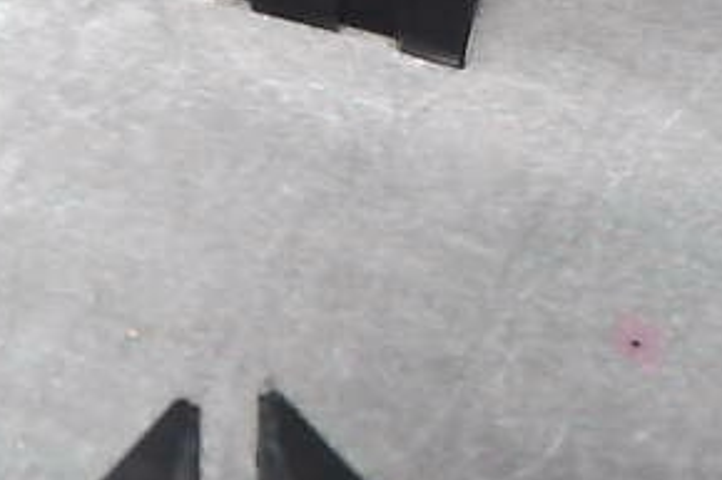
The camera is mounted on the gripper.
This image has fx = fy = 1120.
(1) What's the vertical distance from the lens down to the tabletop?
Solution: 23.4 centimeters.
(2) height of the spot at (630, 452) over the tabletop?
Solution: 0.0 centimeters.
